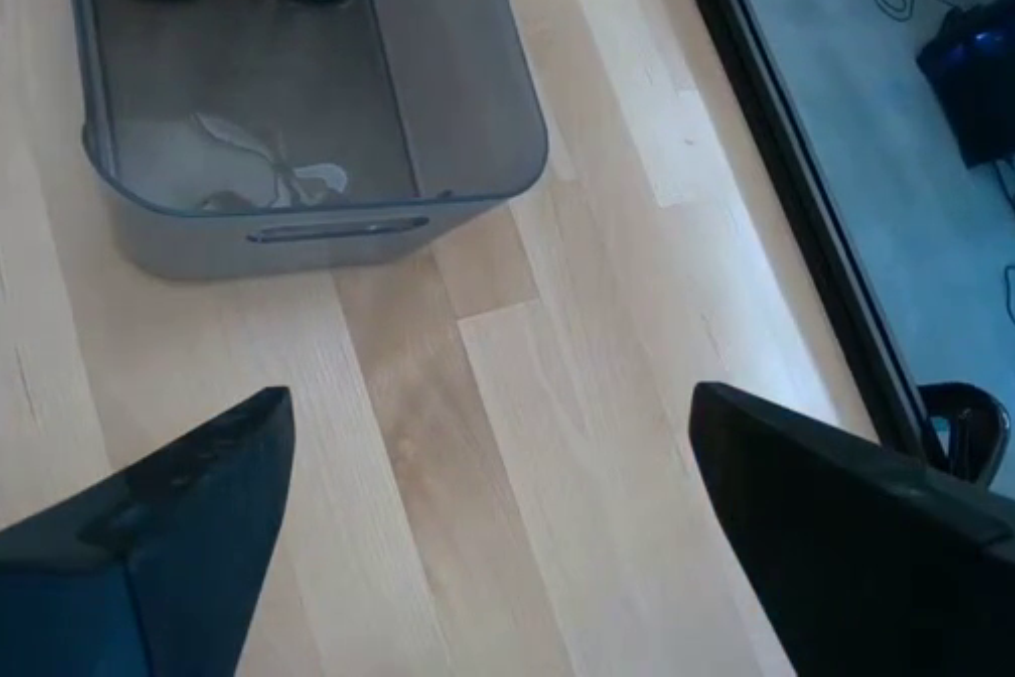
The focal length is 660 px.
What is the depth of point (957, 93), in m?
1.995
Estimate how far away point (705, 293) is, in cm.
34.8
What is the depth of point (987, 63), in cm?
192.1
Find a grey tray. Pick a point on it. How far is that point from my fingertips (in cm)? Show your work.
Where the fingertips would meet: pixel (488, 427), depth ≈ 10.9 cm
Grey tray: pixel (313, 129), depth ≈ 27.4 cm
Ahead = object depth - fingertip depth = 27.4 - 10.9 = 16.5 cm
Right of the fingertips ≈ -5.7 cm
Down from the fingertips ≈ -9.5 cm
Distance = sqrt(ahead^2 + right^2 + down^2) = sqrt(16.5^2 + (-5.7)^2 + (-9.5)^2) = 19.9 cm
